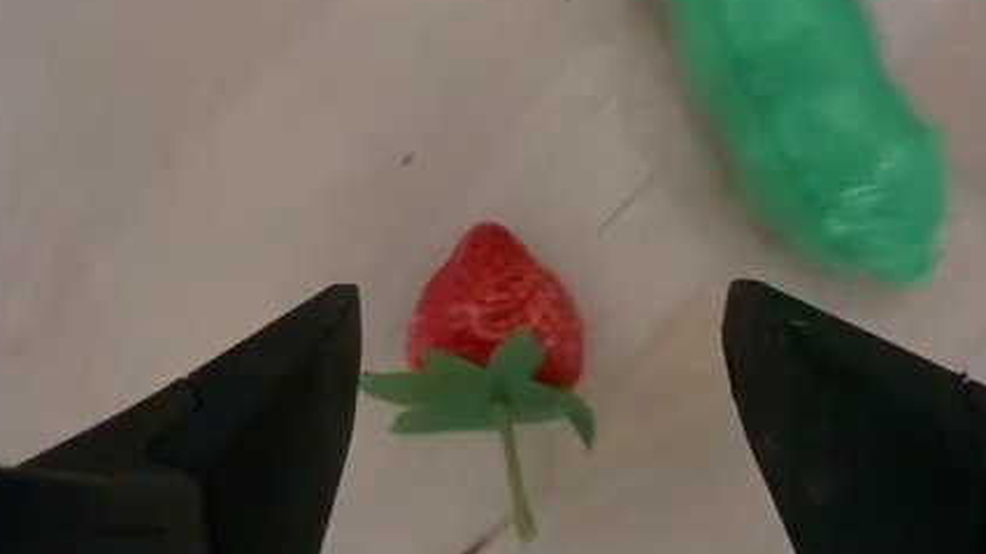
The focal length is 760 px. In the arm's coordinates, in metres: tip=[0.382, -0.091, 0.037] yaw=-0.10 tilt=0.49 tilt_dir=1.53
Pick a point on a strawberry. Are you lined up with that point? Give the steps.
Strawberry: pixel (494, 301)
Going straight down, the gripper lands at: (520, 314)
Offset right in the image ≈ -0.004 m
Offset up in the image ≈ 0.002 m
Image right, in the arm's axes = (cos(yaw), sin(yaw)) = (cos(-0.10), sin(-0.10)) = (0.995, -0.100)
Image up, in the arm's axes = (-sin(yaw), cos(yaw)) = (0.100, 0.995)
Move = offset right × image right + offset up × image up = -0.004 × (0.995, -0.100) + 0.002 × (0.100, 0.995) = (-0.004, 0.002) m
New position = tip + move = (0.382, -0.091) + (-0.004, 0.002) = (0.378, -0.089) m
Distance to move = √((-0.004)² + 0.002²) = 0.004 m
Lined up (within 0.02 m)? 0.004 < 0.02, so yes
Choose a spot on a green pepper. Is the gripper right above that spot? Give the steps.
Green pepper: pixel (787, 52)
Going straight down, the gripper lands at: (520, 314)
Offset right in the image ≈ 0.044 m
Offset up in the image ≈ 0.042 m
Image right, in the arm's axes = (cos(yaw), sin(yaw)) = (cos(-0.10), sin(-0.10)) = (0.995, -0.100)
Image up, in the arm's axes = (-sin(yaw), cos(yaw)) = (0.100, 0.995)
Move = offset right × image right + offset up × image up = 0.044 × (0.995, -0.100) + 0.042 × (0.100, 0.995) = (0.048, 0.037) m
New position = tip + move = (0.382, -0.091) + (0.048, 0.037) = (0.430, -0.054) m
Distance to move = √(0.048² + 0.037²) = 0.061 m
Lined up (within 0.02 m)? 0.061 ≥ 0.02, so no
